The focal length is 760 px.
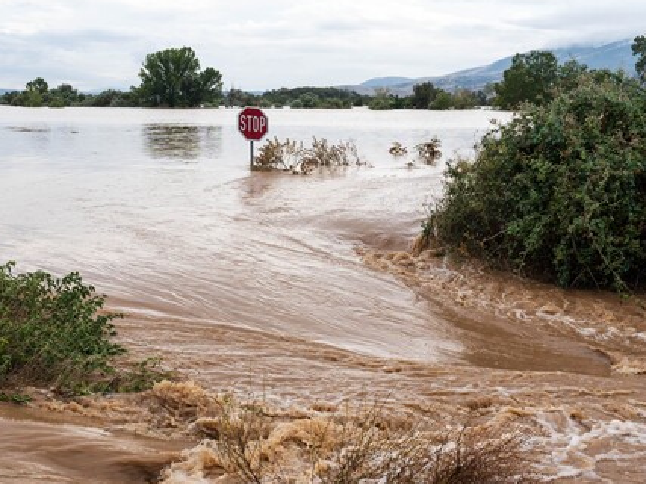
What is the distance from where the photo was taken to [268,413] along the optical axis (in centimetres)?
502

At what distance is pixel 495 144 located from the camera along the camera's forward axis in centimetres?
1025

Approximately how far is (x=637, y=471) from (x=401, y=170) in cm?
1559

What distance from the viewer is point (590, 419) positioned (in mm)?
5321

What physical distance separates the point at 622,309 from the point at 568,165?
1.92 m

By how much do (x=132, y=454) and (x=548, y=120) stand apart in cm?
737

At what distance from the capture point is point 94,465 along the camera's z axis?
3.88 meters

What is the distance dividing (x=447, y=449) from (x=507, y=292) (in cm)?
531

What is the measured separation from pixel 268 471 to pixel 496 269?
6.43m

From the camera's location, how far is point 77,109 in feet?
199

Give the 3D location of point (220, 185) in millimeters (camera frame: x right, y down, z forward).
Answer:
(-2331, -1284, 17139)

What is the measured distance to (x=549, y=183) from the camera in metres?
9.42

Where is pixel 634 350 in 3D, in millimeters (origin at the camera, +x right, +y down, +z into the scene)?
(2968, 1034, 7394)

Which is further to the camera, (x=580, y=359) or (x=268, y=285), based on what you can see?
(x=268, y=285)

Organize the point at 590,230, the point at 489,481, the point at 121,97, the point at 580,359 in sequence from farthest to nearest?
the point at 121,97, the point at 590,230, the point at 580,359, the point at 489,481

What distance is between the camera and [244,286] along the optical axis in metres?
8.77

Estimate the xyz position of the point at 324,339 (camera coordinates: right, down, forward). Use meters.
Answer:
(0.01, 0.92, 7.16)

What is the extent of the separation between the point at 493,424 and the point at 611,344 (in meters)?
3.02

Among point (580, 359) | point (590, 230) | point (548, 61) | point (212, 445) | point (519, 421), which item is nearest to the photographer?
point (212, 445)

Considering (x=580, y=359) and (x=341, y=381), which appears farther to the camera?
(x=580, y=359)

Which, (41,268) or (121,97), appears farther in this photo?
(121,97)

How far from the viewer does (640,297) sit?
28.7 ft

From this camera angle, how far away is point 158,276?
8.94 metres
